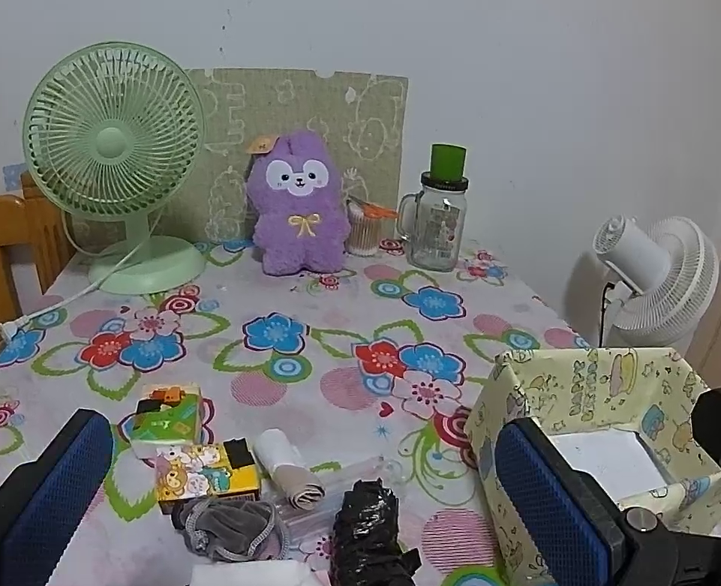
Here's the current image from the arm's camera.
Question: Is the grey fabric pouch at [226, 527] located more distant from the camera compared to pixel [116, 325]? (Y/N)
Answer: N

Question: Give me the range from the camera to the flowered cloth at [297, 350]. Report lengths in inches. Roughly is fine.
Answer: 19 inches

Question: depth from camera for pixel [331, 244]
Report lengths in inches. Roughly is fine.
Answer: 26 inches

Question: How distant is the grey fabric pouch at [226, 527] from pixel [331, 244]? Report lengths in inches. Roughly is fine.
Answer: 18 inches

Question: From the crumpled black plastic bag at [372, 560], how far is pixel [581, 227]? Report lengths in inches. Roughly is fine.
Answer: 34 inches

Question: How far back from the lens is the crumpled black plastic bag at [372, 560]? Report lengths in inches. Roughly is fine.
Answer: 10 inches

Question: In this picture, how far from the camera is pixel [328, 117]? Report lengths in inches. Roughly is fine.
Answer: 27 inches

